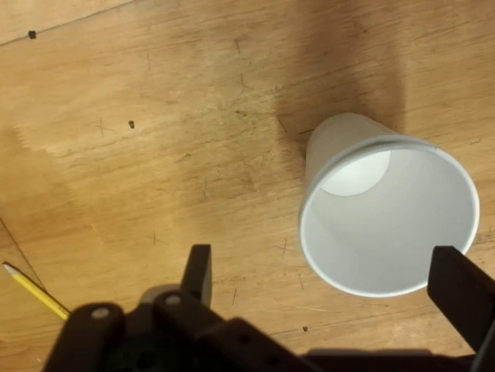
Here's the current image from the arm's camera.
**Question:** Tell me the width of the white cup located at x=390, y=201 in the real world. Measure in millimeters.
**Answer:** Somewhere near 90 mm.

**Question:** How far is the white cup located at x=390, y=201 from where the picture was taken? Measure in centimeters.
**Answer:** It's about 28.0 cm away.

